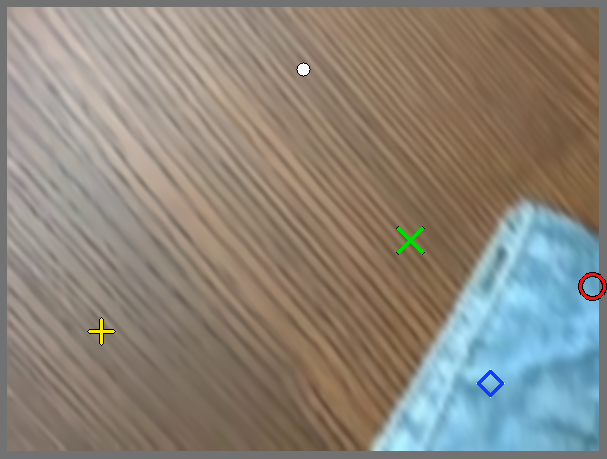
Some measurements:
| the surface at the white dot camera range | 0.228 meters |
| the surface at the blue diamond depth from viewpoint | 0.212 meters |
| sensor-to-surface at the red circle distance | 0.218 meters |
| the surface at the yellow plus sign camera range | 0.212 meters |
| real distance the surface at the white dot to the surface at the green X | 0.051 meters |
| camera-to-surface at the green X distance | 0.221 meters |
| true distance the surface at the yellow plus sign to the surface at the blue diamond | 0.090 meters |
